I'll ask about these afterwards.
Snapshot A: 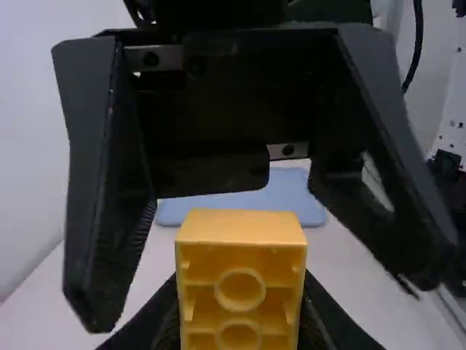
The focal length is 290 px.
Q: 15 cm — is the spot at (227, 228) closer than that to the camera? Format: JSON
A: {"estimate": true}
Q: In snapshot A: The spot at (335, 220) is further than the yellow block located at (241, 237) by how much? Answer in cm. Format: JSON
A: {"estimate_cm": 54.7}
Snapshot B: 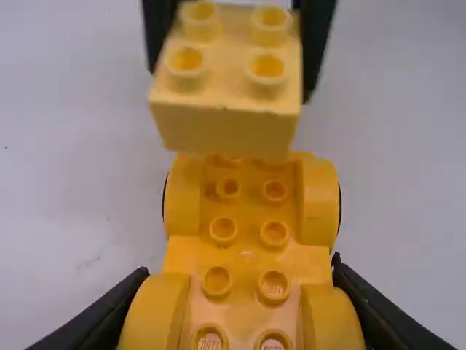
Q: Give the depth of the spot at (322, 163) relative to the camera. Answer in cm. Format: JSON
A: {"estimate_cm": 9.6}
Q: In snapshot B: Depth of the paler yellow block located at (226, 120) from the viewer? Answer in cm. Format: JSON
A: {"estimate_cm": 5.9}
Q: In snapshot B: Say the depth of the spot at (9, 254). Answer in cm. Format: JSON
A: {"estimate_cm": 10.9}
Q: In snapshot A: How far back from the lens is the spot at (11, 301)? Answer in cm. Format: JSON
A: {"estimate_cm": 45.3}
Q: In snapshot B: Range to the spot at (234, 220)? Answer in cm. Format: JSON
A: {"estimate_cm": 9.0}
